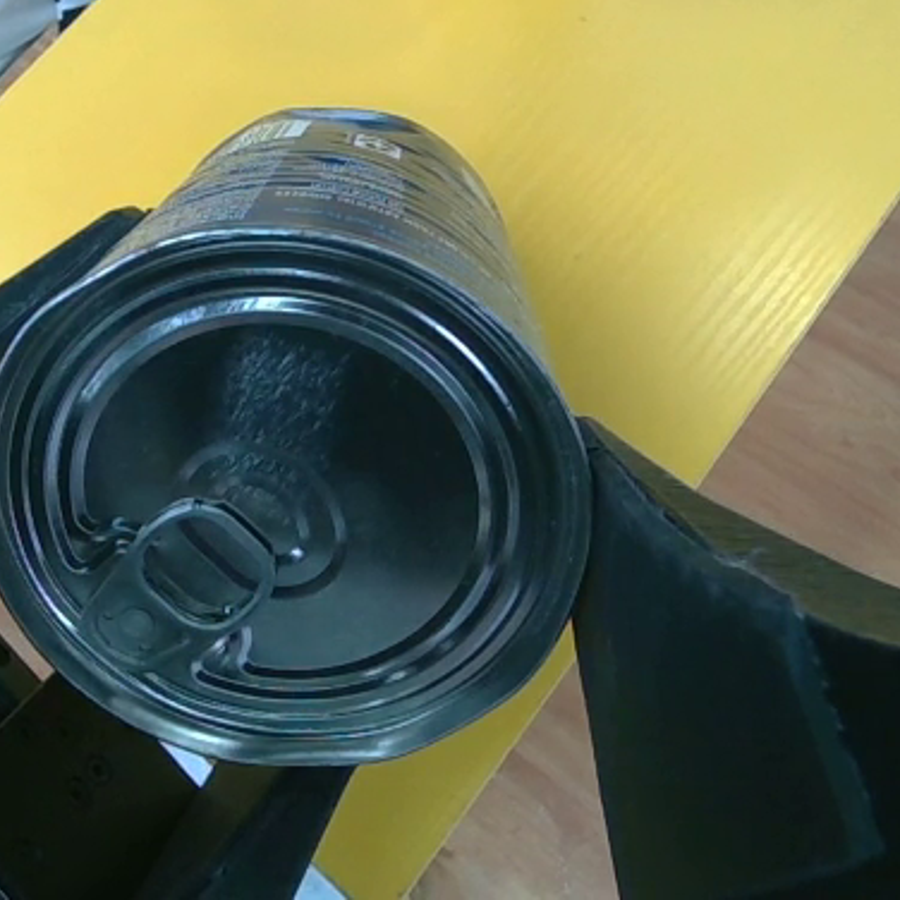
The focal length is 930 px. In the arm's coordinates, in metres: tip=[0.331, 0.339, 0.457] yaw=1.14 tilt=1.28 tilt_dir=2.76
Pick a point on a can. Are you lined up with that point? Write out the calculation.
Can: at (278, 455)
Where the gripper would land if it went straight down: (283, 441)
Offset right in the image ≈ 0.006 m
Offset up in the image ≈ -0.010 m
Image right, in the arm's axes = (cos(yaw), sin(yaw)) = (cos(1.14), sin(1.14)) = (0.418, 0.909)
Image up, in the arm's axes = (-sin(yaw), cos(yaw)) = (-0.909, 0.418)
Move = offset right * image right + offset up * image up = 0.006 * (0.418, 0.909) + (-0.010) * (-0.909, 0.418) = (0.012, 0.001) m
Target = tip + move = (0.331, 0.339) + (0.012, 0.001) = (0.343, 0.340) m
Distance to move = sqrt(0.012^2 + 0.001^2) = 0.012 m
Lined up (within 0.02 m)? 0.012 < 0.02, so yes
